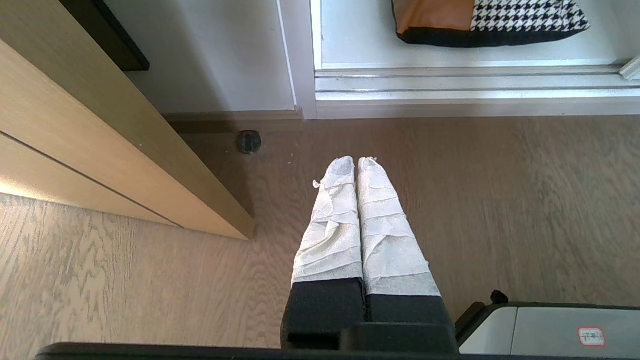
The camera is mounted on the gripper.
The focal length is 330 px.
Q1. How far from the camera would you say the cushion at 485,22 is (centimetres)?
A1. around 72.0 centimetres

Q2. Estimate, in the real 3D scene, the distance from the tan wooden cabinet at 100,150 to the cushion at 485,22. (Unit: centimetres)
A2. around 78.3 centimetres

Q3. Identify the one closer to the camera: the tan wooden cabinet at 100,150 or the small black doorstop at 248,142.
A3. the tan wooden cabinet

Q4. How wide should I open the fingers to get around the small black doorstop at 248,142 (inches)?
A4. around 2.5 inches

